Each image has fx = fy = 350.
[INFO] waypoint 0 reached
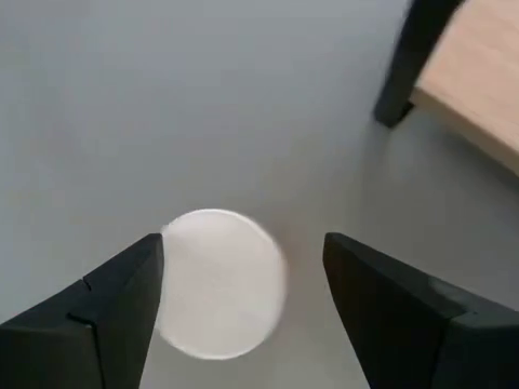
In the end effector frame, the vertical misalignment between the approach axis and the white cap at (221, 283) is 1 cm down.
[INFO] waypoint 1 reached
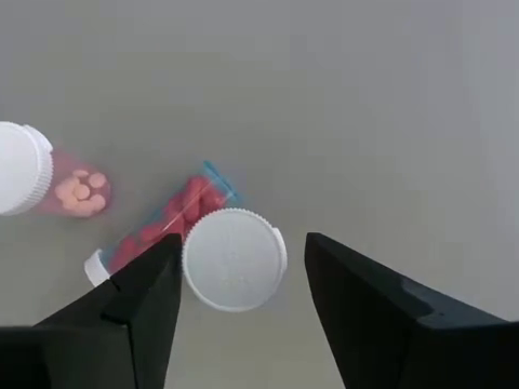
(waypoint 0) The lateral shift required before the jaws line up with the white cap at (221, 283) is 1 cm to the left.
